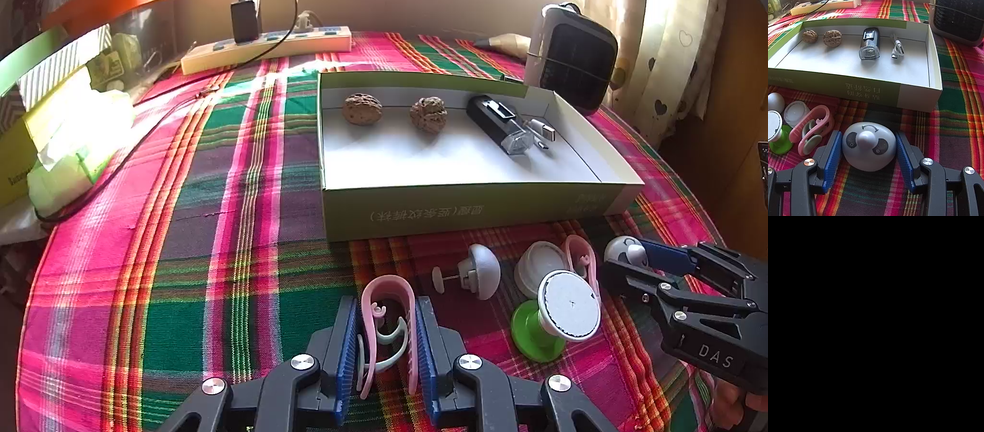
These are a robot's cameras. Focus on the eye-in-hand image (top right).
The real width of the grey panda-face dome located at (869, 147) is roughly 43 mm.
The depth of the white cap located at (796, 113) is 131 mm.
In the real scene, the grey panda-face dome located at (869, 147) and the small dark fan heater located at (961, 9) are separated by 254 mm, point to point.
